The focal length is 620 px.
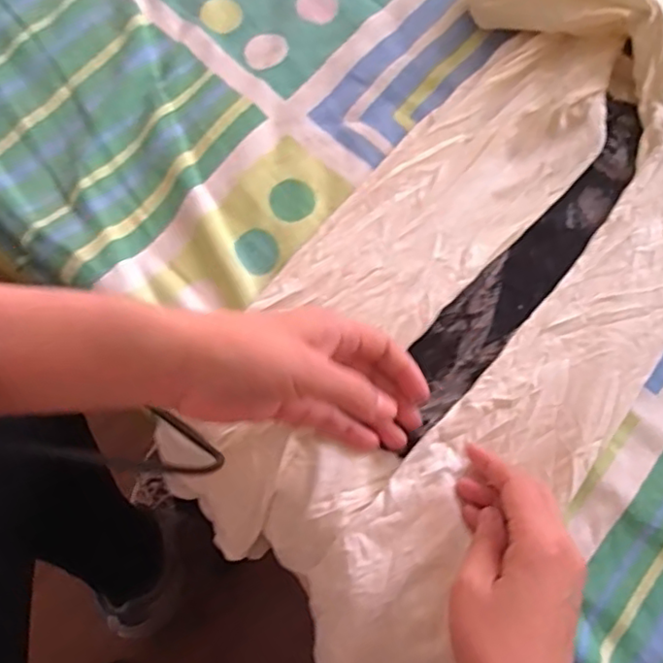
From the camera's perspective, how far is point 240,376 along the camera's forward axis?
12.02 inches

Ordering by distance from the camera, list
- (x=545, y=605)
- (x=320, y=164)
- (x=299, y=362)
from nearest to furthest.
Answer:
1. (x=545, y=605)
2. (x=299, y=362)
3. (x=320, y=164)

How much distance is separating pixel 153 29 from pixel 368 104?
0.193 metres

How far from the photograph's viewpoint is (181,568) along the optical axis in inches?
31.40

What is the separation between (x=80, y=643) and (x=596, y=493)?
27.18 inches

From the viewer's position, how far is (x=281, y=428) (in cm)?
37.6

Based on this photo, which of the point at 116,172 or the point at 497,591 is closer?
the point at 497,591

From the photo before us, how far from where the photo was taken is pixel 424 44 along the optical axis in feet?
1.676

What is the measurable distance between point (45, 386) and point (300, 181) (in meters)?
0.235

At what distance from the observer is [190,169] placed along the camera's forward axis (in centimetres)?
48.4

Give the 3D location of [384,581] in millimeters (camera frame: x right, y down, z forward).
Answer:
(30, 142, 337)

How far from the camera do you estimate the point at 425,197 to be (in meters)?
0.443

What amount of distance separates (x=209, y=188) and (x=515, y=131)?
22.3 centimetres

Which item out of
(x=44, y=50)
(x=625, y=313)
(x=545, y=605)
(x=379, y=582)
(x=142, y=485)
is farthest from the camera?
(x=142, y=485)

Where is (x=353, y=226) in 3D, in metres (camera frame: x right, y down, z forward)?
(0.017, -0.069, 0.436)

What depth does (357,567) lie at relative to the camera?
34.1 centimetres

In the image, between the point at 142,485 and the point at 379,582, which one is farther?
the point at 142,485

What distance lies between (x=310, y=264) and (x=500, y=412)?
159mm

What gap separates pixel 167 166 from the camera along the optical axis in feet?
1.595

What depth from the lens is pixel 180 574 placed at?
0.795m

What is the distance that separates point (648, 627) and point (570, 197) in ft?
0.952

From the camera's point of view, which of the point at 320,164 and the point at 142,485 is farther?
the point at 142,485

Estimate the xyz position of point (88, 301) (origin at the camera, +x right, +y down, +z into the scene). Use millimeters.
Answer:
(-110, -12, 303)
